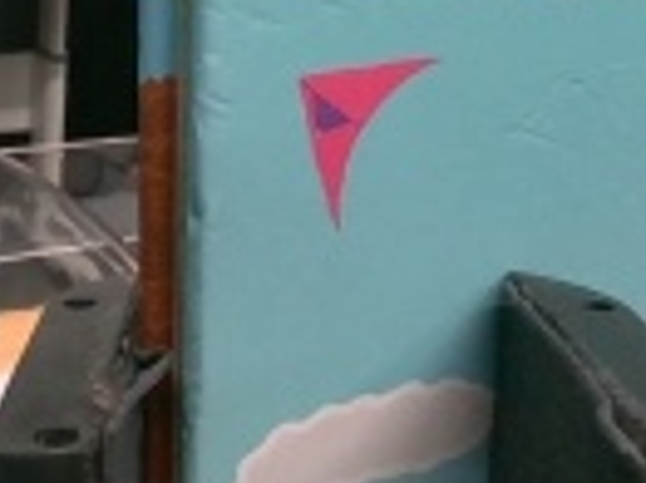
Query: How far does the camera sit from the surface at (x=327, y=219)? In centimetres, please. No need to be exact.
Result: 9 cm
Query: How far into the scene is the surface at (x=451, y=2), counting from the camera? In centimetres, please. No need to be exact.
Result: 9 cm
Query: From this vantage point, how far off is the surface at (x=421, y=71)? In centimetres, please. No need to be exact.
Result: 9 cm
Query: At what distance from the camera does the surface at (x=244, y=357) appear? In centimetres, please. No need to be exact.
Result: 9 cm
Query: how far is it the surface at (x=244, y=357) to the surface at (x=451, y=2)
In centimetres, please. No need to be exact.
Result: 3 cm
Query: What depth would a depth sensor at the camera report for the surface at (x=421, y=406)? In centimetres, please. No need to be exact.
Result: 10 cm
